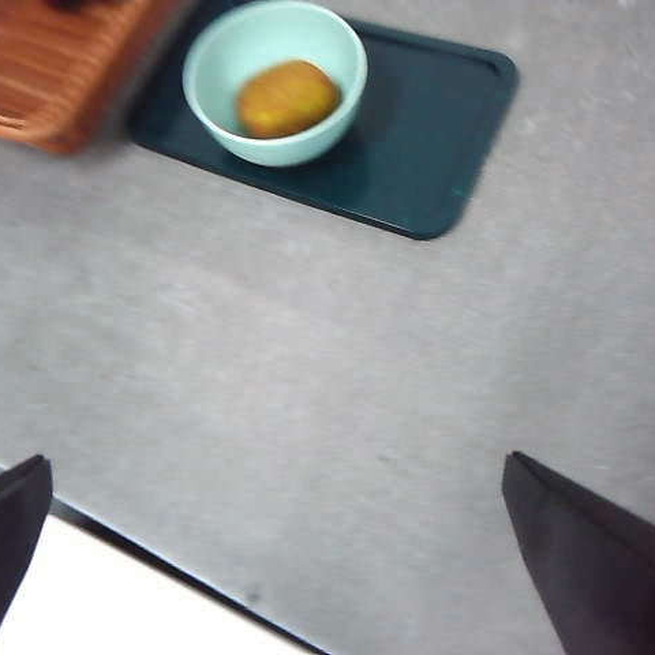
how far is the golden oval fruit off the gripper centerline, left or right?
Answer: 6 mm right
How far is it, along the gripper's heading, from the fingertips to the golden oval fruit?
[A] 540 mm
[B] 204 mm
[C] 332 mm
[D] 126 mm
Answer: [C] 332 mm
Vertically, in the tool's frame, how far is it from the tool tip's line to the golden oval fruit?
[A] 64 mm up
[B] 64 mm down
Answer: [A] 64 mm up
